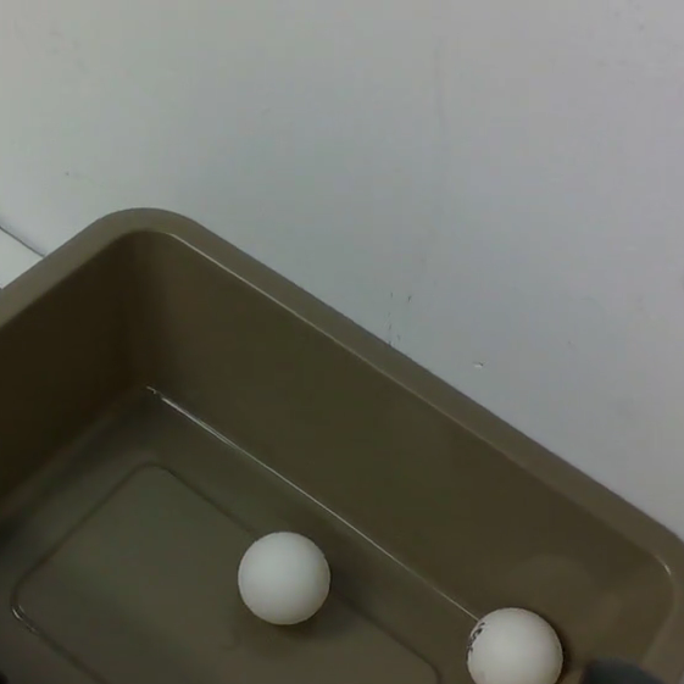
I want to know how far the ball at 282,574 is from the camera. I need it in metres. 0.473m
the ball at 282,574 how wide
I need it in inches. 1.6in
